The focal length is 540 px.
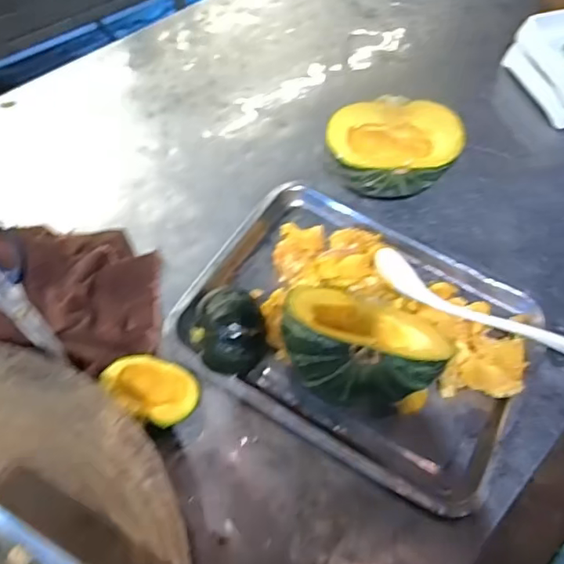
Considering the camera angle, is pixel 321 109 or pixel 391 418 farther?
pixel 321 109

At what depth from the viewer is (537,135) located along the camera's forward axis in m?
0.748

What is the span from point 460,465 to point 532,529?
2.612 ft

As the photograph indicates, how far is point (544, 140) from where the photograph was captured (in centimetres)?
74.1

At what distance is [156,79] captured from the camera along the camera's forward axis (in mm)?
778

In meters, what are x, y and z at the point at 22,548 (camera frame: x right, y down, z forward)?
(-0.142, 0.146, 0.311)

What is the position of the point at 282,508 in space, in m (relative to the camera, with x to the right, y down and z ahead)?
(0.001, 0.201, 0.489)

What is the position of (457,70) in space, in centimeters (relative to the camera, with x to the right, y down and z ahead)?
(25.6, -31.0, 77.5)

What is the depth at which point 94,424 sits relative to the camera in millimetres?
420

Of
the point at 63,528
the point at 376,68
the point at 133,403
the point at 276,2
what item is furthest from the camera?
the point at 276,2

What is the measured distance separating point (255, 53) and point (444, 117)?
33.6 cm

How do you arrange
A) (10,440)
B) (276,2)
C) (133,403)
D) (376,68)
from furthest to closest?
(276,2)
(376,68)
(133,403)
(10,440)

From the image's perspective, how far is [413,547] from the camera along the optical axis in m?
0.478

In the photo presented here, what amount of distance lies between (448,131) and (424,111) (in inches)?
1.51

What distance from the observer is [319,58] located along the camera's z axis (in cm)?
80.2

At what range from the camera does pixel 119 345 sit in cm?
55.1

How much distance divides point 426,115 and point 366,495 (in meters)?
0.416

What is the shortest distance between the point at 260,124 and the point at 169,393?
392 millimetres

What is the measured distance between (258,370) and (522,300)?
0.290 m

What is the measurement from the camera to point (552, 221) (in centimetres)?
66.1

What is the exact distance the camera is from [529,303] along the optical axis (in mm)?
565

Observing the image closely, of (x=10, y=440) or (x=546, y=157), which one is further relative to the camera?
(x=546, y=157)

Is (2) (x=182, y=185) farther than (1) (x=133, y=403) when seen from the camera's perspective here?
Yes
